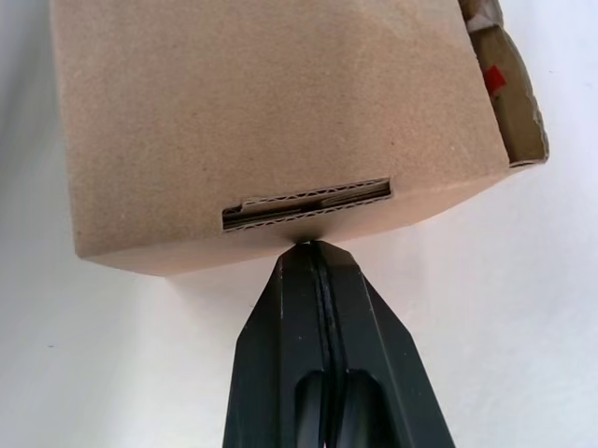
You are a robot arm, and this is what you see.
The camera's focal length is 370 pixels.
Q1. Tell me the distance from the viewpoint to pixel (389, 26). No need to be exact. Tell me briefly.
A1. 3in.

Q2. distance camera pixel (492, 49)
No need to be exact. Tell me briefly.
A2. 3in, roughly.

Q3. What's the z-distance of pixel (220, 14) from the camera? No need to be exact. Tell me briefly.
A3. Close to 3in.

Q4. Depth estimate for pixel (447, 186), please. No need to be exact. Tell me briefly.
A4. Somewhere near 3in.

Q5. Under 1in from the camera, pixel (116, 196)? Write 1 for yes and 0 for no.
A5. 0

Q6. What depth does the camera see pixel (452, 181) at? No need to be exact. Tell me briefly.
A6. The camera is 3in from pixel (452, 181).

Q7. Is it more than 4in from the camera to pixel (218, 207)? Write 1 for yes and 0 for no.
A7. 0

